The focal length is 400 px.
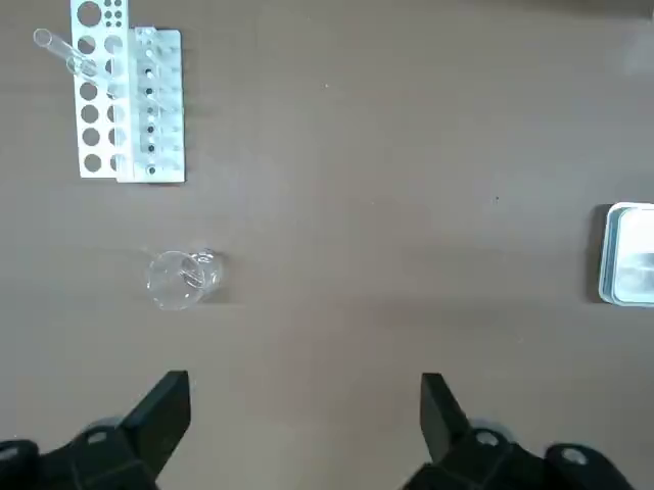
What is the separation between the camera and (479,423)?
62.3 cm

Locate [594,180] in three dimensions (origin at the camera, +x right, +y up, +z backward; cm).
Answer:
(39.6, 10.5, -58.7)

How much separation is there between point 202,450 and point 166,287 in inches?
10.75

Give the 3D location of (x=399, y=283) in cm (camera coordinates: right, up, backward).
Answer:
(10.7, -5.0, -60.8)

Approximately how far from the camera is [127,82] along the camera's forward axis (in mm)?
496

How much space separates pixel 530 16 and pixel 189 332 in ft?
2.283

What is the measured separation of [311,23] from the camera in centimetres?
57.7

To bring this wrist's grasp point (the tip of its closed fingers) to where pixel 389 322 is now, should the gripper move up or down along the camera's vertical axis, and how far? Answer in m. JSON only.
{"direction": "down", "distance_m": 0.060}

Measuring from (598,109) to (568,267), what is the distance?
23.7 cm

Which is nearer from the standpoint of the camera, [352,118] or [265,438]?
[352,118]

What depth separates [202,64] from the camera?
0.586 m

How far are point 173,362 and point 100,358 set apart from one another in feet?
0.388

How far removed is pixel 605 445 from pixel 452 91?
602mm

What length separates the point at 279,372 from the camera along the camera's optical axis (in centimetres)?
62.4

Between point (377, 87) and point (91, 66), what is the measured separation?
37.7 cm

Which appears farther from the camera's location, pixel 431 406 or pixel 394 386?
pixel 394 386

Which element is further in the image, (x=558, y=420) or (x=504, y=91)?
(x=558, y=420)

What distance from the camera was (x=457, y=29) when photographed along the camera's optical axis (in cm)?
57.3

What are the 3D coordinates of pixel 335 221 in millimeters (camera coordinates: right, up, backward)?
(10, 45, -602)

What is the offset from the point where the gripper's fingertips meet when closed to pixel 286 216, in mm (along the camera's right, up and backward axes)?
(-56, 102, -447)

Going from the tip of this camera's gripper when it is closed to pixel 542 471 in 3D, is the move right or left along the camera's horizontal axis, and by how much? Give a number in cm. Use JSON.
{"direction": "right", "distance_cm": 5.8}

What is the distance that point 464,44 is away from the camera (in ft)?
1.885

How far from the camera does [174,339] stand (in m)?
0.624

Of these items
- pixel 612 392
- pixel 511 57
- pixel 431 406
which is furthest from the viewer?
pixel 612 392

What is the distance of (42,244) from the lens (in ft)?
2.021

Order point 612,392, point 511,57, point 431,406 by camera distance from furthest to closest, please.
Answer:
point 612,392
point 511,57
point 431,406

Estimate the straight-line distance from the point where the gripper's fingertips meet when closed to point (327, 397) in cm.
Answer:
50.4
